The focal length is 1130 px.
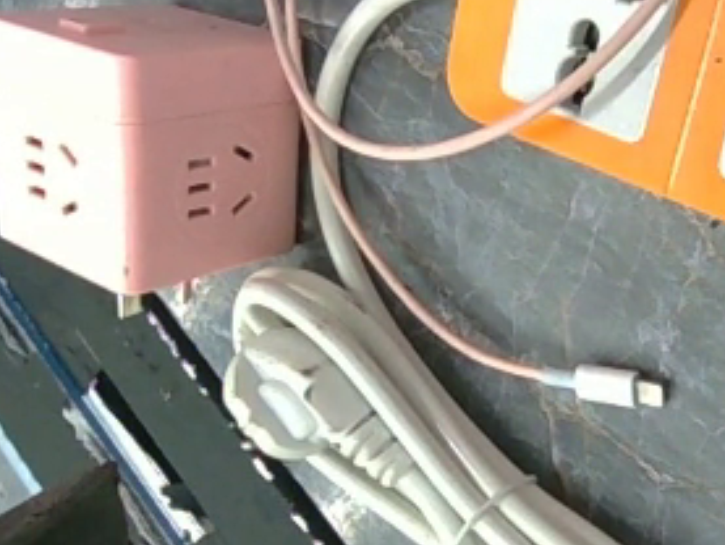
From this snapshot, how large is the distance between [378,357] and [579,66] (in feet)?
0.335

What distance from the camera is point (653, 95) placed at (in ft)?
0.669

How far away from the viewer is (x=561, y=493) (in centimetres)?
27.8

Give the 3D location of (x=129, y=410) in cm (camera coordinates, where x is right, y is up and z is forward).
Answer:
(-8.0, -4.9, 40.2)

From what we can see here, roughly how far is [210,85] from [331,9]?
0.039 metres

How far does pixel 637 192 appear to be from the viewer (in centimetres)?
24.6

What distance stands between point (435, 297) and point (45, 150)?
10.4cm

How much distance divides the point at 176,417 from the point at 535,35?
214 millimetres

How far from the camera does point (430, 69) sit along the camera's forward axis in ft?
0.911

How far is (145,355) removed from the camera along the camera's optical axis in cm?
38.7

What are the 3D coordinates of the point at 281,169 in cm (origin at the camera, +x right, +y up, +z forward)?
(-2.1, 2.7, 30.9)

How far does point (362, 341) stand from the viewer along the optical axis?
290 millimetres

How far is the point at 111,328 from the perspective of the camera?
1.306ft

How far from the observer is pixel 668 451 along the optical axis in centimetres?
25.4

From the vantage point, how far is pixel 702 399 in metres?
0.245

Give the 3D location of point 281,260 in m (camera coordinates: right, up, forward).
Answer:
(-0.022, 0.003, 0.330)
